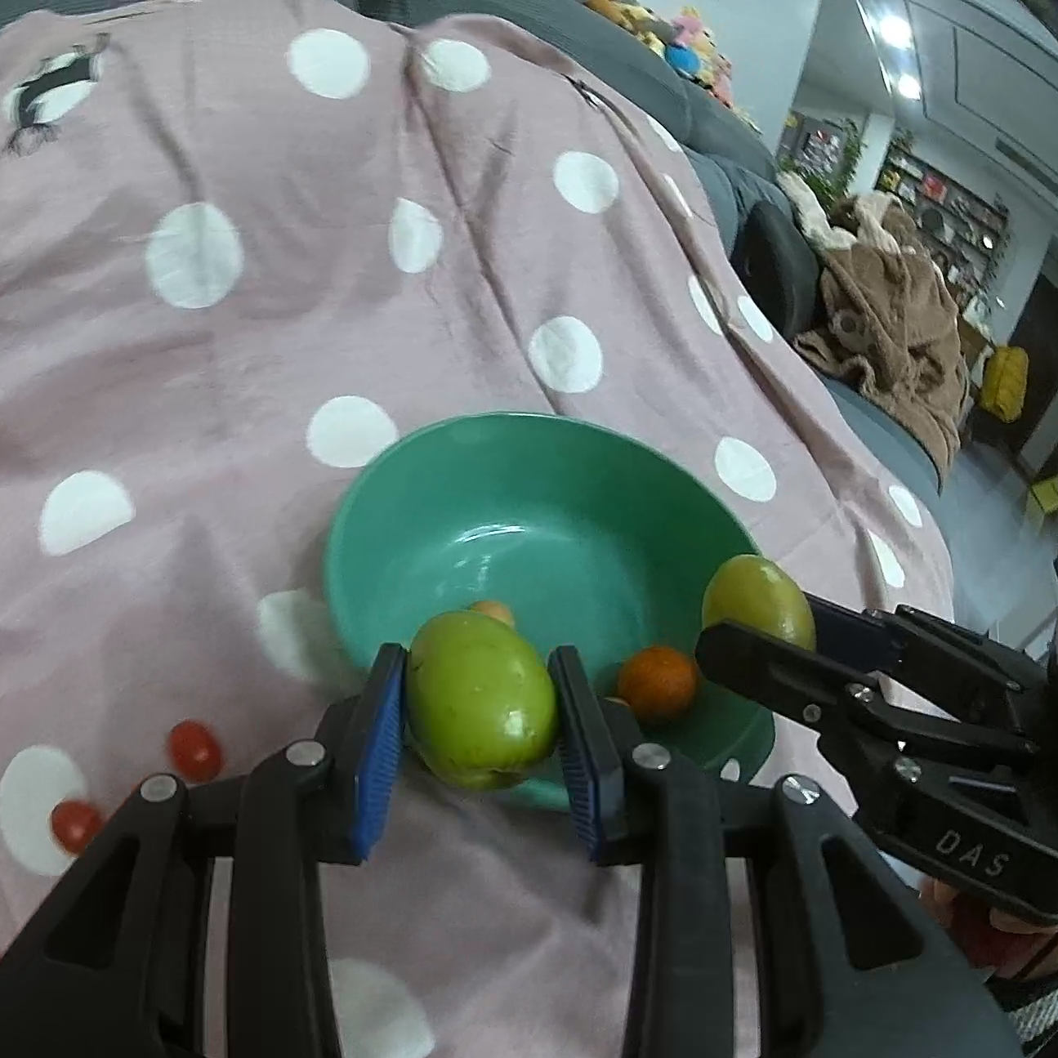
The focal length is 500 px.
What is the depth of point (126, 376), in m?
0.24
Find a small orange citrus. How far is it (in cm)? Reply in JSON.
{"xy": [656, 682], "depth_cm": 22.1}
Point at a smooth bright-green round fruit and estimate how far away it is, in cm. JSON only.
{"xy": [481, 700], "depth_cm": 9.4}
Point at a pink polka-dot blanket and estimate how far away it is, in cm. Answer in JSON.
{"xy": [156, 383], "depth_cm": 26.5}
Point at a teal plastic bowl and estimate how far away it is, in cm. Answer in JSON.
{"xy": [401, 489], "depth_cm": 24.4}
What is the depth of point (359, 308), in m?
0.37
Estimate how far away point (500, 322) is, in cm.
40.8
